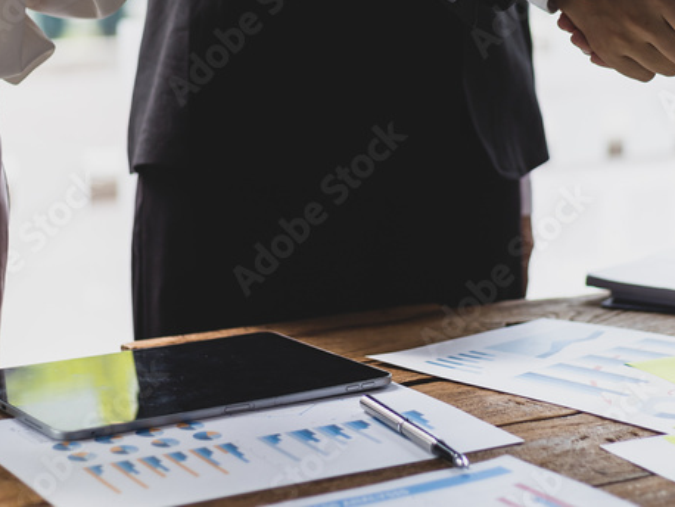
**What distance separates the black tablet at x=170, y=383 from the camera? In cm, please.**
116.9cm

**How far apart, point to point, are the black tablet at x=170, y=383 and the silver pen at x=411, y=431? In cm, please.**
17.1cm

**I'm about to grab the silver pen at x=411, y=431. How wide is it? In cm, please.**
1.0cm

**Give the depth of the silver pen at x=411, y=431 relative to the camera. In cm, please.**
107.8cm

